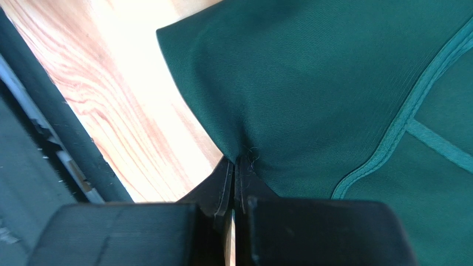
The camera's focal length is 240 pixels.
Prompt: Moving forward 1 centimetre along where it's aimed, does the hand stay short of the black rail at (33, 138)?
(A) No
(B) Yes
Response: (B)

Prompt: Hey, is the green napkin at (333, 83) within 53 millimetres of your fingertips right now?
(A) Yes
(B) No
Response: (B)

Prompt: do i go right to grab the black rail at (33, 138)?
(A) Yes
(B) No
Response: (B)

